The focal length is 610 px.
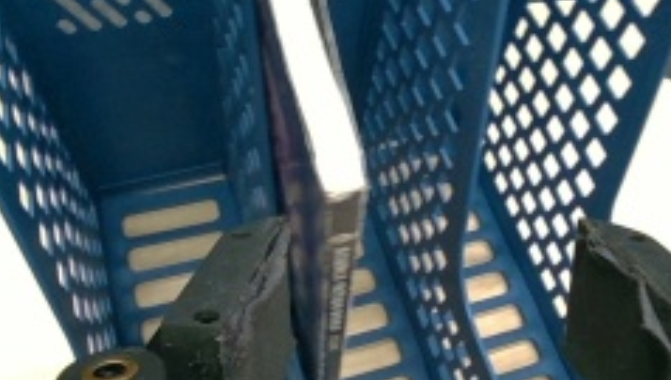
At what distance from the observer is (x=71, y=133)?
34.0cm

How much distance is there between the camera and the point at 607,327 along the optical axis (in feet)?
0.289

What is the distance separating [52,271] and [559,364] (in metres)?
0.283

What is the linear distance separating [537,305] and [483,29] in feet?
0.724

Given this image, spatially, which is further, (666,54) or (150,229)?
(150,229)

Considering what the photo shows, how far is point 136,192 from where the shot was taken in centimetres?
40.0

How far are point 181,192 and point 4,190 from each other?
0.675 ft

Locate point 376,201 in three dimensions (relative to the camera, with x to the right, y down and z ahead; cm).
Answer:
(2.6, 0.7, 38.2)

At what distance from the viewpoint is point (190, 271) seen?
37.5 cm

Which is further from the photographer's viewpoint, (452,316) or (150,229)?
(150,229)

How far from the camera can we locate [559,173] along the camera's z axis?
33.1 cm

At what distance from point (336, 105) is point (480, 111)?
0.135 meters

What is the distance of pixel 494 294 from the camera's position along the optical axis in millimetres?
384

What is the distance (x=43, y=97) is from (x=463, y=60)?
194 mm

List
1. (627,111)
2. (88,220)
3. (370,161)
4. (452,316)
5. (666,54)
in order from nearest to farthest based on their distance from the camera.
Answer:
(666,54) → (627,111) → (452,316) → (88,220) → (370,161)

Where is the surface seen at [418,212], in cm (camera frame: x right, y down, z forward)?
(4.4, 1.2, 31.6)

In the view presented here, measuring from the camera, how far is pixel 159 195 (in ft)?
1.318

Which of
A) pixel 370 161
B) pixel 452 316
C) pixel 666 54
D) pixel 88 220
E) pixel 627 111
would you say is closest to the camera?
pixel 666 54

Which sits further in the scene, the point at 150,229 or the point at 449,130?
the point at 150,229

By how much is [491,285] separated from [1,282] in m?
0.295

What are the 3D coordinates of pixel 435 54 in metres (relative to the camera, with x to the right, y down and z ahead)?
(0.043, -0.058, 0.264)

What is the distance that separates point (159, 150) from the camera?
0.378 metres

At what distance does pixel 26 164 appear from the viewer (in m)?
0.236
